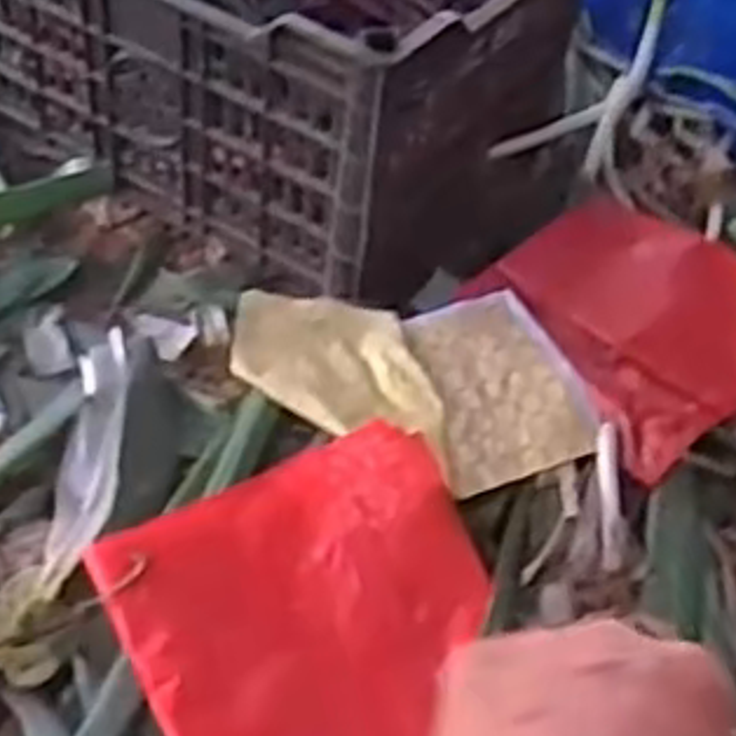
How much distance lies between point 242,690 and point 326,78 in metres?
0.42

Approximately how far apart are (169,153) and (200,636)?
42.5cm

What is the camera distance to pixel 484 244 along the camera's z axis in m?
1.18

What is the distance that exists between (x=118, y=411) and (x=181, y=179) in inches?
9.18

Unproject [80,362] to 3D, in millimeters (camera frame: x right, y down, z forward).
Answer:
(-216, -4, 996)

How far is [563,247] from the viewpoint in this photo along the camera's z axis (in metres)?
1.12

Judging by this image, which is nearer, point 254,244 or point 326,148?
point 326,148

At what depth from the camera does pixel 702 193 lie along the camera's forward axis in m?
1.20

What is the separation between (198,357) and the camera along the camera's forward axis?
41.40 inches

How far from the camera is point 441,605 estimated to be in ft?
3.00

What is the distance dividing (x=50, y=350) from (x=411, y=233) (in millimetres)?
301

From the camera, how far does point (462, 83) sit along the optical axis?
102.9 cm

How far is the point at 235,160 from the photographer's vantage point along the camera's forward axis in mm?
1055

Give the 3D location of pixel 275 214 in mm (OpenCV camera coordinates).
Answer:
(-74, -123, 1058)

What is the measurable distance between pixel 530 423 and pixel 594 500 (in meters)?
0.07

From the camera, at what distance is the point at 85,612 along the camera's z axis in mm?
871

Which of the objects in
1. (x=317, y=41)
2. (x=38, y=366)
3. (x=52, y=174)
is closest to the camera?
(x=317, y=41)

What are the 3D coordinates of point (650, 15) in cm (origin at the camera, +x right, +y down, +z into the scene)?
(28.9, -36.1, 136.6)

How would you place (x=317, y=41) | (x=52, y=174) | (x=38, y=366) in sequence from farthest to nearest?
(x=52, y=174) → (x=38, y=366) → (x=317, y=41)

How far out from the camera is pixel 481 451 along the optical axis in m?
0.97

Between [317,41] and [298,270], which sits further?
[298,270]

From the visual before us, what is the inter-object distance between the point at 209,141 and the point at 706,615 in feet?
1.69
